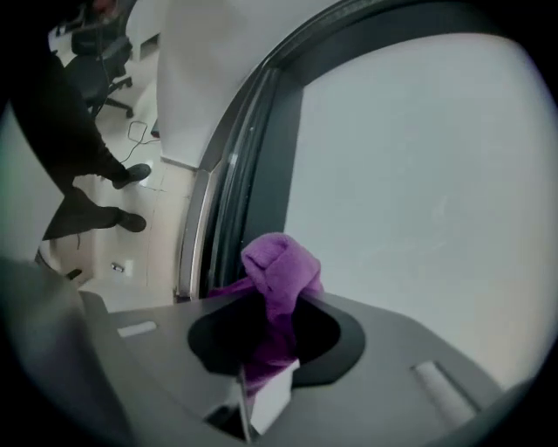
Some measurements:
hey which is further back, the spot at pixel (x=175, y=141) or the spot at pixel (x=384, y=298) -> the spot at pixel (x=175, y=141)
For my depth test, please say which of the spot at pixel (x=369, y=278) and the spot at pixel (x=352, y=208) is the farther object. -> the spot at pixel (x=352, y=208)
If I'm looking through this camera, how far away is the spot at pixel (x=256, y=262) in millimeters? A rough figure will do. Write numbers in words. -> ninety-three millimetres
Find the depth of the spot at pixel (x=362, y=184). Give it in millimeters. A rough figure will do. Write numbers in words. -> one hundred sixteen millimetres
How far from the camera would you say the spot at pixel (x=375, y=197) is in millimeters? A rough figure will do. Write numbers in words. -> one hundred five millimetres
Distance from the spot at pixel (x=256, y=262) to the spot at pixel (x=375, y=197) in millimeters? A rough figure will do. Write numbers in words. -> one hundred seventeen millimetres
